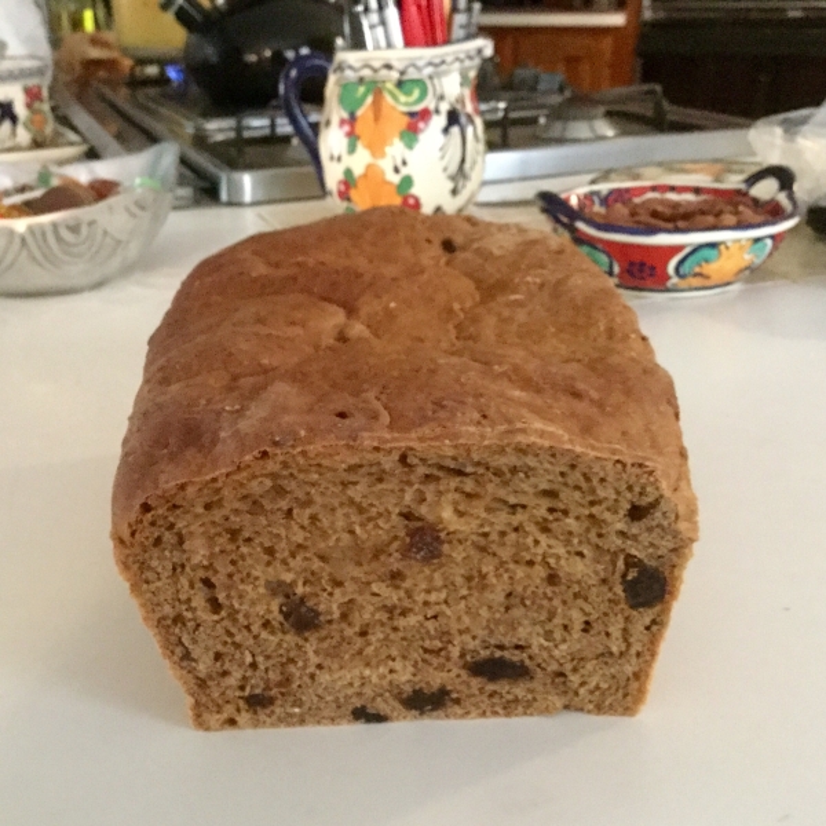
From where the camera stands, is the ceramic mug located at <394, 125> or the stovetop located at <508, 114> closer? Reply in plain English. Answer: Pretty sure it's the ceramic mug.
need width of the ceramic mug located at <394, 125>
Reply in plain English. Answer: It's about 131 mm across.
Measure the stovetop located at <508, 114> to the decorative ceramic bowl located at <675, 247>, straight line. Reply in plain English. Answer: approx 400 mm
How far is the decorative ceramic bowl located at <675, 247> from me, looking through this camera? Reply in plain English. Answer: Roughly 792 mm from the viewpoint.
